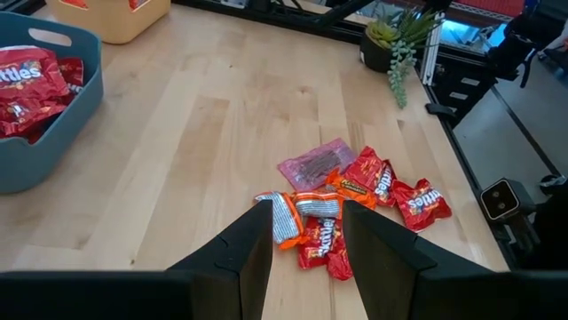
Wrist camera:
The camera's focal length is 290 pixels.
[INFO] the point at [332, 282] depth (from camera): 289 millimeters.
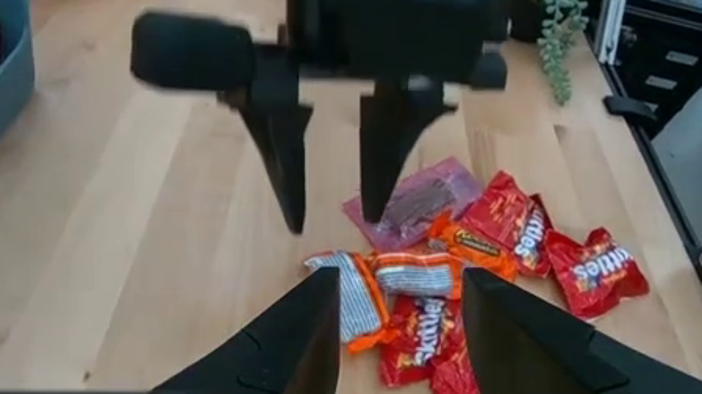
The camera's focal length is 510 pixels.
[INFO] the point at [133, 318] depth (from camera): 288 millimeters.
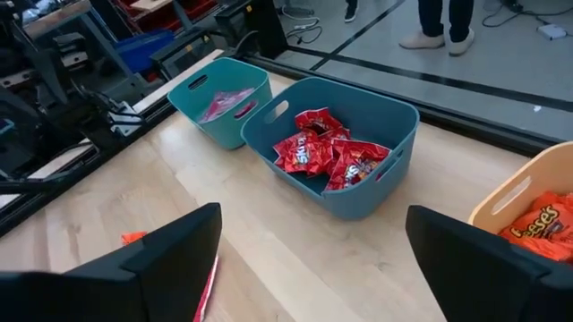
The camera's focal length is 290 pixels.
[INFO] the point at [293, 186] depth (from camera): 392 millimeters.
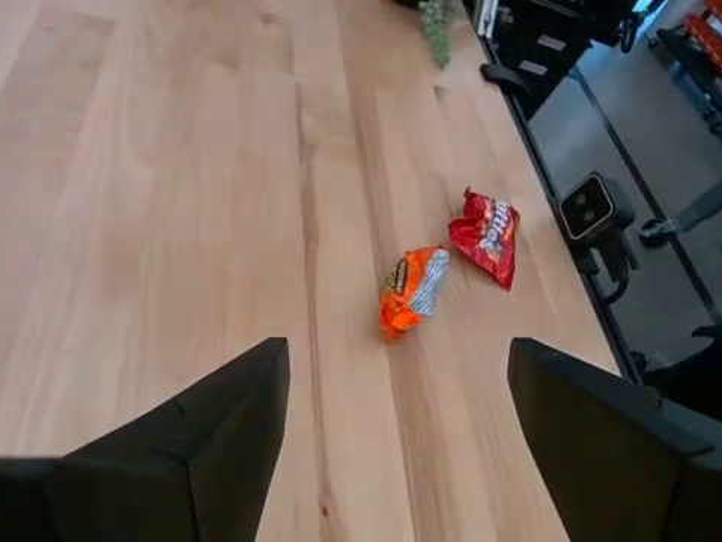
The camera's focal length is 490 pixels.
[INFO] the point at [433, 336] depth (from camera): 308 millimeters.
